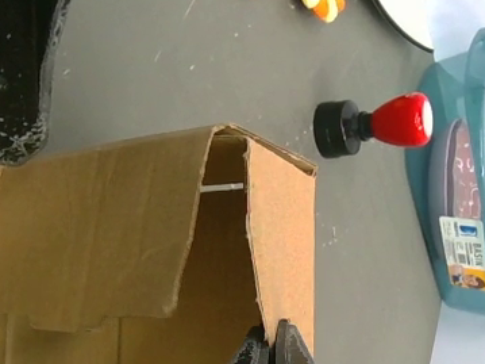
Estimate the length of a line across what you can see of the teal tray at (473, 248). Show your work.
True span ≈ 31.5 cm
Edges: (452, 58), (474, 311)
Apparent span = √((474 − 452)² + (311 − 58)²) = 254 px
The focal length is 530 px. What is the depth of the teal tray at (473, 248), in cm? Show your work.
Depth = focal length × true span ÷ apparent span = 530 × 31.5 ÷ 254 = 65.7 cm
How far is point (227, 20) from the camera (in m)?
0.284
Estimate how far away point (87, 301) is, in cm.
13.8
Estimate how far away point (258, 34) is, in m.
0.311
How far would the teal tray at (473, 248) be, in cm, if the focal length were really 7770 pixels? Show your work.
Depth = focal length × true span ÷ apparent span = 7770 × 31.5 ÷ 254 = 963.6 cm
